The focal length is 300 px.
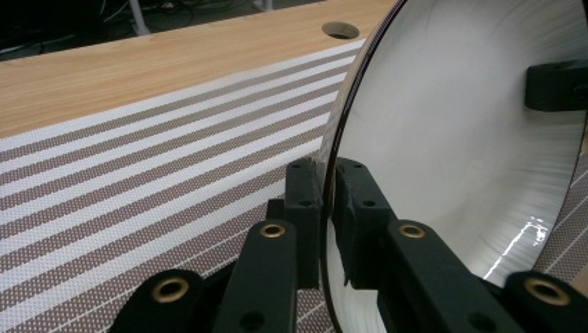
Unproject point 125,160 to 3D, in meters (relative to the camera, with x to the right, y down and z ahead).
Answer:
(-0.126, -0.005, 0.224)

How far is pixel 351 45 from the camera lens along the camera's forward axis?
36.7 centimetres

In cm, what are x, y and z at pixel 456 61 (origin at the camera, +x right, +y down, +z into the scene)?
(7.5, -4.9, 13.8)

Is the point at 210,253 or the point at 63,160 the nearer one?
the point at 210,253

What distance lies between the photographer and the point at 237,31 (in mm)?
366

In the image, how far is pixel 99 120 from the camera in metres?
0.25

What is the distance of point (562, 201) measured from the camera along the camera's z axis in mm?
173

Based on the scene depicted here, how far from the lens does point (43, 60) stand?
0.969ft

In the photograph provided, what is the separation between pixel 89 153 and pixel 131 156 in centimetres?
3.1

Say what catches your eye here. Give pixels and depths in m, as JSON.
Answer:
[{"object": "plate", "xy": [458, 139], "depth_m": 0.162}, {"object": "mat", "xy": [139, 188], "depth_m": 0.210}]

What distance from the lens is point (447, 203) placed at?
0.17 meters

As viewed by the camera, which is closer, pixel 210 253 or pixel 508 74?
pixel 508 74

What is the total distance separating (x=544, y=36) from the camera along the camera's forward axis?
141mm

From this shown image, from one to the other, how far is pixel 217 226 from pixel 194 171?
51 mm

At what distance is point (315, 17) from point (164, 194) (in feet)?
1.06

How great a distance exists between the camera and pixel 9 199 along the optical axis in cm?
19.5

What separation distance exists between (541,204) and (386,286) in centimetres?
15.9

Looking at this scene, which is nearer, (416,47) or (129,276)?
(416,47)
